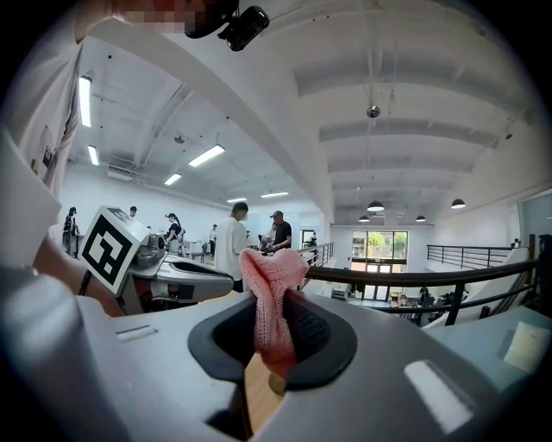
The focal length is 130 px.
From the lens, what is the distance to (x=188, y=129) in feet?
8.455

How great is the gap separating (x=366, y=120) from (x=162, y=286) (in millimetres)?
3889

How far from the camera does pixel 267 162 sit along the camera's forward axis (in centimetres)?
439.1

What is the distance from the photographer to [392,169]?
11.133 feet

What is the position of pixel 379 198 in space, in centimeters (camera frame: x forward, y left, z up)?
(552.7, -531.1, 133.1)

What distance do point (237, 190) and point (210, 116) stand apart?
4.717 metres

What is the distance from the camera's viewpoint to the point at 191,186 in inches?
218.14

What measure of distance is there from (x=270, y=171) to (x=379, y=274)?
506.0cm

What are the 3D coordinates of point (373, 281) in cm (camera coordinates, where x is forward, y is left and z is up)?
(63.5, -59.0, -34.5)

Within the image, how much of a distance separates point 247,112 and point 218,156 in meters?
3.792

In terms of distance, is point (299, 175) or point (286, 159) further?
point (299, 175)

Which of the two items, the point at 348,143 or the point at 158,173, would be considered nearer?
the point at 348,143

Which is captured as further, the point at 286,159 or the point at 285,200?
the point at 285,200

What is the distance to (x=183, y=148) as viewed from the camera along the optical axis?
3.260 metres

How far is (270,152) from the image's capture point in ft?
4.692

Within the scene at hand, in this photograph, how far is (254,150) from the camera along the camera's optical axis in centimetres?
371.1

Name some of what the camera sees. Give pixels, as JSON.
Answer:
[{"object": "cloth", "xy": [271, 297]}]

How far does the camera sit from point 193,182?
558.9cm
